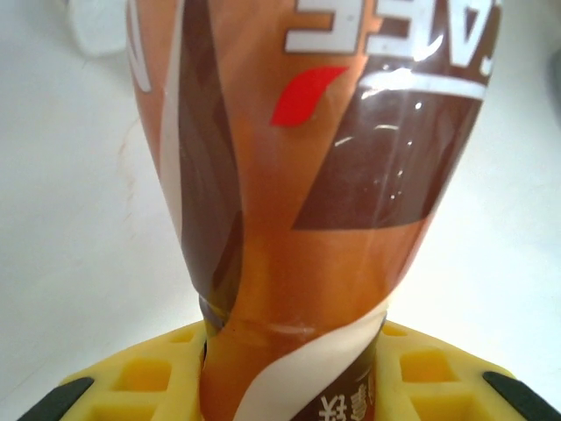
Checking the point at [504, 313] against the brown-and-gold labelled plastic bottle at [307, 158], the one with less depth is the brown-and-gold labelled plastic bottle at [307, 158].
Between the point at [28, 32] and the point at [497, 186], the one that comes first in depth is the point at [28, 32].
The point at [504, 239] has a depth from the camera of 0.274 m.
The depth of the point at [49, 131] is 0.176 m.
The point at [68, 154] has a depth from the camera of 0.176 m.
Measured from the camera, the point at [488, 310] is 0.246 m away.
The point at [504, 313] and the brown-and-gold labelled plastic bottle at [307, 158] sit about 0.269 m from each other.
The real-world distance between the point at [497, 186] and the point at [68, 154] is approximately 0.316 m.
